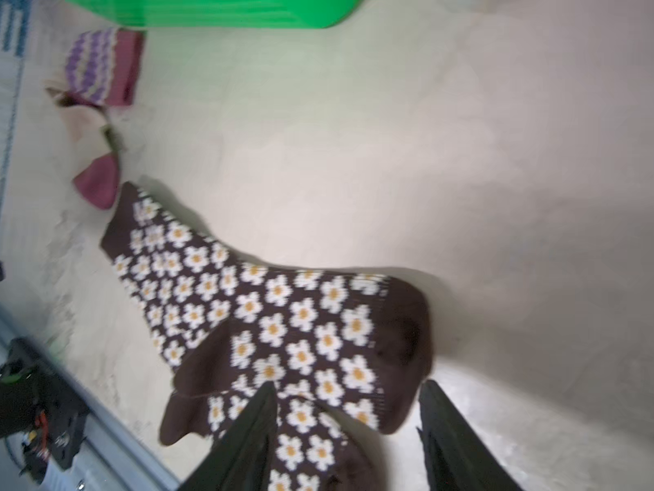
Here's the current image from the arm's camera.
How far is the surface at (360, 208) away from the surface at (575, 441) (centimetres)? Answer: 14.9 centimeters
Compared with the surface at (20, 191), is the surface at (360, 208) farther from the camera? True or false? Answer: false
Which is nearest the camera out of the surface at (578, 87) and the surface at (257, 293)? Answer: the surface at (578, 87)
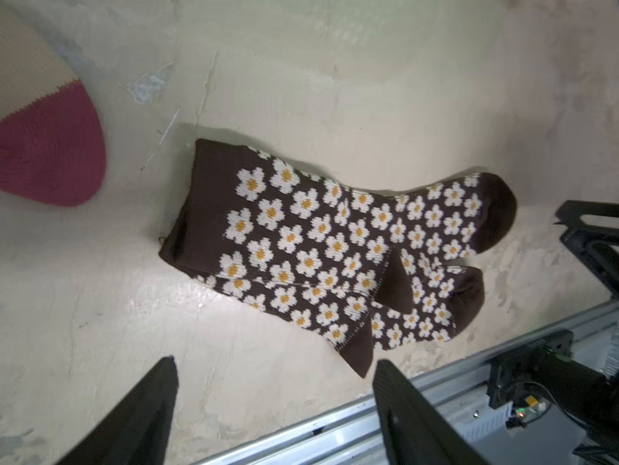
How far is the surface at (38, 407) away from the surface at (590, 403) (centimetres)? Answer: 53.8 centimeters
Compared with the surface at (297, 290), is the surface at (104, 49) farther from the camera? True or false? Answer: false
Which is nearest the camera out of the surface at (590, 403) and the surface at (38, 407)? Answer: the surface at (38, 407)
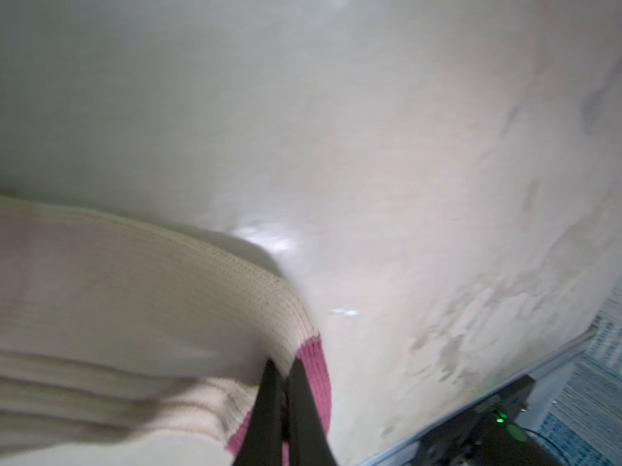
How far is the surface at (477, 200) away from the surface at (352, 260) (centimetres)? Answer: 7.7 centimeters
Compared with the surface at (65, 93), is the surface at (477, 200) farther from the camera? True or false? Answer: true
Which is nearest the camera out of the surface at (402, 167) and the surface at (588, 415)? Answer: the surface at (402, 167)
